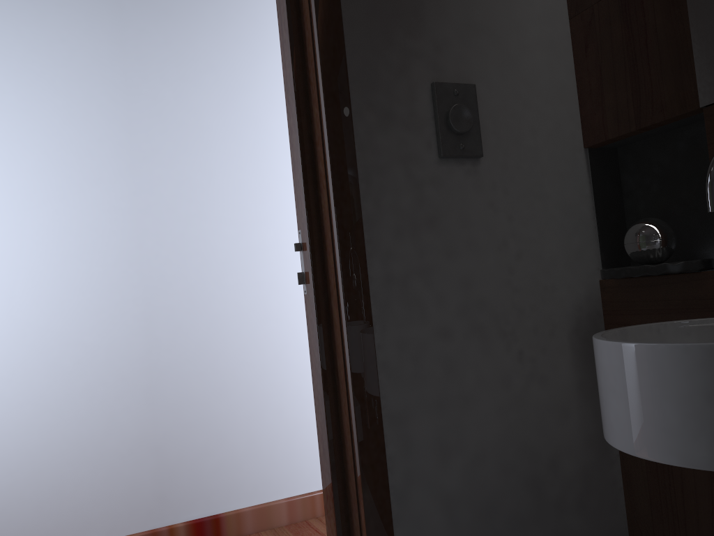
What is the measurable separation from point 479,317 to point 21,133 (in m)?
2.02

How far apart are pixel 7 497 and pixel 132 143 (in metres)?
1.46

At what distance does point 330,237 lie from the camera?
1233mm

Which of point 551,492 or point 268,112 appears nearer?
point 551,492

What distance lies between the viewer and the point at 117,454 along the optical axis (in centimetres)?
247

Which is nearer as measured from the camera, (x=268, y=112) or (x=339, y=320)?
(x=339, y=320)

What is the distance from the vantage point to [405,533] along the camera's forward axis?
122 cm

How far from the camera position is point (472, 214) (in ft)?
4.42

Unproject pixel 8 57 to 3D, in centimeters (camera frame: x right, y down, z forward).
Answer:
(-137, -83, 243)

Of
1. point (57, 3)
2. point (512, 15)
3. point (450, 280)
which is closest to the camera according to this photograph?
point (450, 280)

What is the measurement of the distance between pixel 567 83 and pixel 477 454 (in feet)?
2.93

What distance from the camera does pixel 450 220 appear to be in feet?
4.34

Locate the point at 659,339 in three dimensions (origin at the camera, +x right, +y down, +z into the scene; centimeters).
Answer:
(56, 13, 115)

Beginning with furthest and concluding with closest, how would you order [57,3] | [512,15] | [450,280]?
1. [57,3]
2. [512,15]
3. [450,280]

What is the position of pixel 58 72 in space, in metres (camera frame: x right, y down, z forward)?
(-1.21, -0.79, 2.50)

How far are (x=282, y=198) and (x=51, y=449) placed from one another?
4.56 ft

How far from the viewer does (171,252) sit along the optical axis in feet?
8.60

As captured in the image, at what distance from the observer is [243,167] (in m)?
2.78

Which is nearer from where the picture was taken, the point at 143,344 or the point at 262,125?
the point at 143,344

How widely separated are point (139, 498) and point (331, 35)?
2049 mm

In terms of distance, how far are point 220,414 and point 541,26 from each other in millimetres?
1970

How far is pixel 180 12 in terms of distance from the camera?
2.72 m

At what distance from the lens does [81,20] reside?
2.55m
